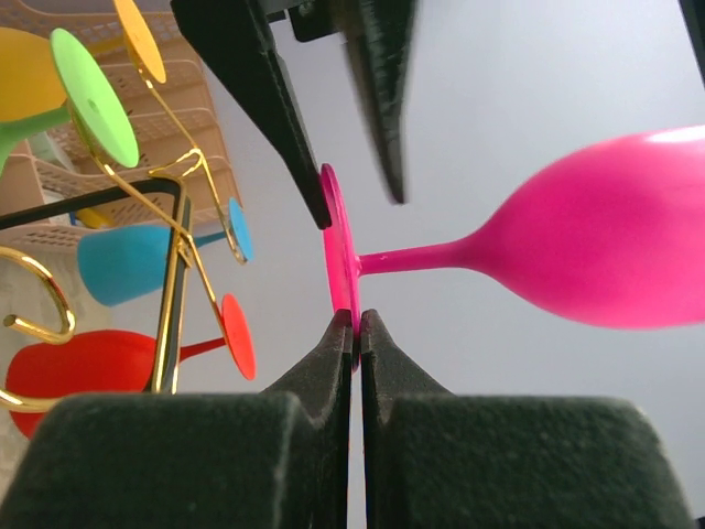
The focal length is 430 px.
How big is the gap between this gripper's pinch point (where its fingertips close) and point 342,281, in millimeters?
13

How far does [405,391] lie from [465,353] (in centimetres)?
77.0

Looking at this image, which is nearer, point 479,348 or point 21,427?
point 21,427

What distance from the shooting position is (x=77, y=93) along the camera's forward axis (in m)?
0.223

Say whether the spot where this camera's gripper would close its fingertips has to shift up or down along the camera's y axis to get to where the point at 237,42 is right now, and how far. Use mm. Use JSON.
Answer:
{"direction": "up", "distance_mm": 85}

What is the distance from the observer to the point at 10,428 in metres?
0.470

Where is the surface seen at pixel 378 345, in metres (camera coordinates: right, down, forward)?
(0.005, 0.019, 0.107)

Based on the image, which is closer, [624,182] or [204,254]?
[624,182]

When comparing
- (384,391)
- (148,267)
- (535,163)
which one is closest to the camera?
(384,391)

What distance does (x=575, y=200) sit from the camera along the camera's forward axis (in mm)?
149

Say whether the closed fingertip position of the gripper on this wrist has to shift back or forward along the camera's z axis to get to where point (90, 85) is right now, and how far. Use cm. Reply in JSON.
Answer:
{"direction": "forward", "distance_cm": 9.3}

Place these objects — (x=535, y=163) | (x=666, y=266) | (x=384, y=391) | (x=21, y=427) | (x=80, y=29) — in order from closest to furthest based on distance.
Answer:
(x=384, y=391) → (x=666, y=266) → (x=21, y=427) → (x=80, y=29) → (x=535, y=163)

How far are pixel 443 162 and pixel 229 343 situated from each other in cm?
61.2

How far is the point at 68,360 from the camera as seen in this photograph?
0.330 metres

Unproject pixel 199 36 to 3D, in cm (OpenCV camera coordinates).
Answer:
(-4.8, -7.0, 12.8)

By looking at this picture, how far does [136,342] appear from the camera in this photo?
0.350m

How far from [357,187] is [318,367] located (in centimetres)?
73.2

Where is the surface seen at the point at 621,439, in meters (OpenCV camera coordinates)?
(0.020, 0.013, 0.032)

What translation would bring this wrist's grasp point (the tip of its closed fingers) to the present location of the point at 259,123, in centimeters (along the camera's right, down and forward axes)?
(-3.2, -6.3, -0.9)

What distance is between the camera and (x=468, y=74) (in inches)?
32.49

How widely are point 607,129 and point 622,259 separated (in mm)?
856

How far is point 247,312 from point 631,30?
93.7cm

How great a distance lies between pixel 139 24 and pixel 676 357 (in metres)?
1.029

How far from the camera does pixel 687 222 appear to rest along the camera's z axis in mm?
140

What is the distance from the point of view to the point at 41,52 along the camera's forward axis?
32.5 cm

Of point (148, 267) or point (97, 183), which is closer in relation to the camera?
point (148, 267)

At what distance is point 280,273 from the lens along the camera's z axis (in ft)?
2.595
